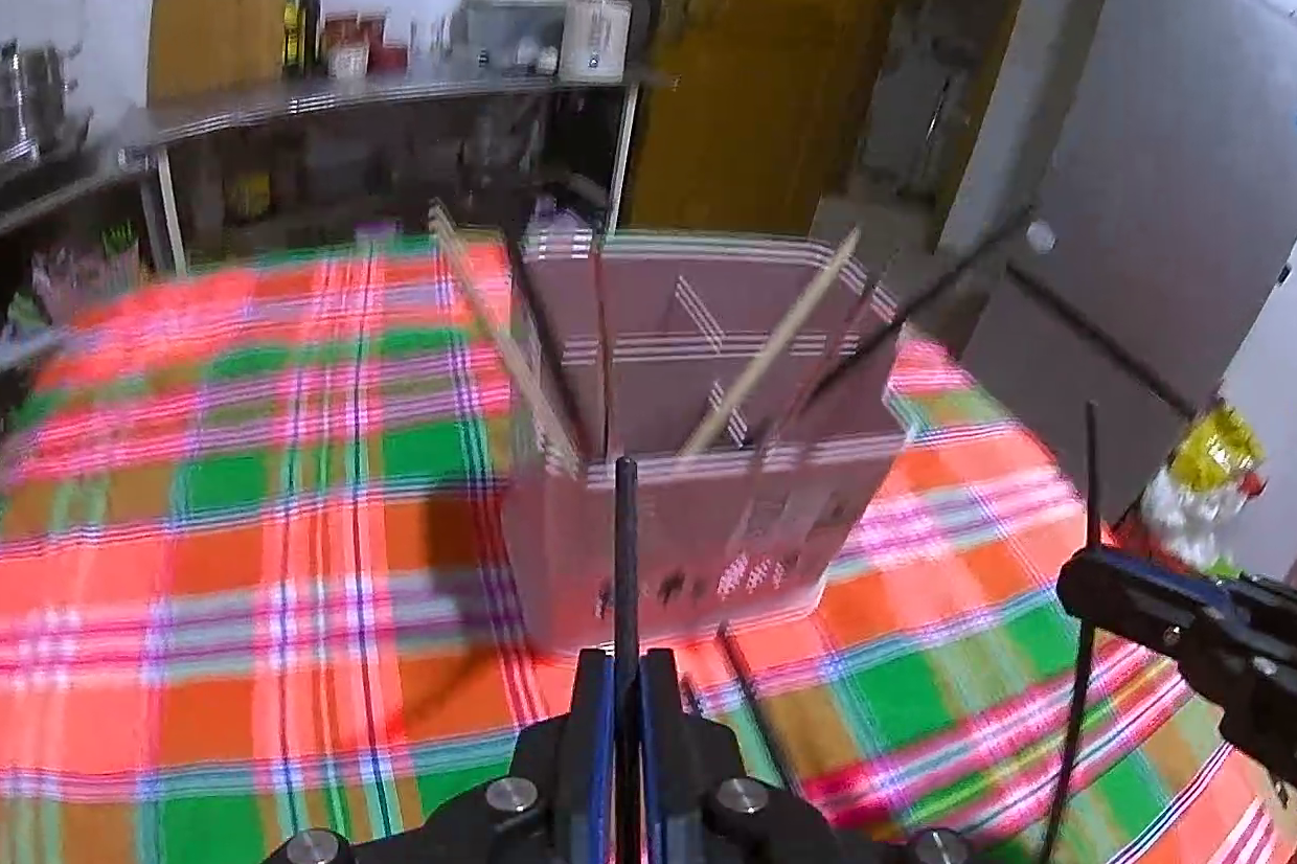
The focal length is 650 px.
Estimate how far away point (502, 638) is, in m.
0.271
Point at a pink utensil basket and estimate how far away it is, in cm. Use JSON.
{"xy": [745, 522], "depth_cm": 23.9}
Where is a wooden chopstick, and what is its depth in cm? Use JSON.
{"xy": [815, 291], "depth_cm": 22.3}
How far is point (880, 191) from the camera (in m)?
3.238
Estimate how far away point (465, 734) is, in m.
0.237
